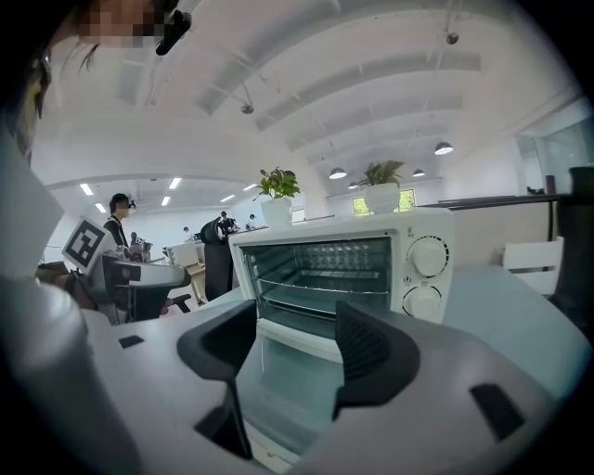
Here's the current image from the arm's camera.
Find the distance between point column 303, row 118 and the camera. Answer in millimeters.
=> roughly 2847 millimeters
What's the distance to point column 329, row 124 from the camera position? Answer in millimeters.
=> roughly 3075 millimeters
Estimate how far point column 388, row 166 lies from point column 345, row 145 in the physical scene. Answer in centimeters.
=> roughly 466.1 centimeters
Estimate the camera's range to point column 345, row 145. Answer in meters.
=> roughly 3.755 meters
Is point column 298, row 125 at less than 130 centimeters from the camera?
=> no
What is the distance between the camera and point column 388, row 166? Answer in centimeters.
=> roughly 17.8 centimeters
